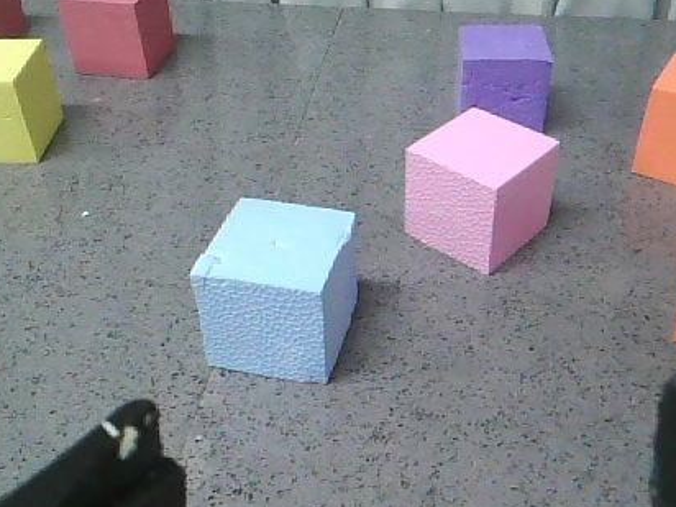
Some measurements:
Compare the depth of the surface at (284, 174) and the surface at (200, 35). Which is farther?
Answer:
the surface at (200, 35)
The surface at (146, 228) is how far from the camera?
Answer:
approx. 19 inches
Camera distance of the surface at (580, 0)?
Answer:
approx. 28 inches
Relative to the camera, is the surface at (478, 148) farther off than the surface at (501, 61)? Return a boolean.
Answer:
false
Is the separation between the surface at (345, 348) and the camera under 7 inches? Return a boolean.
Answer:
false
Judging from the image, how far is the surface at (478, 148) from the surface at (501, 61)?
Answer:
approx. 4 inches
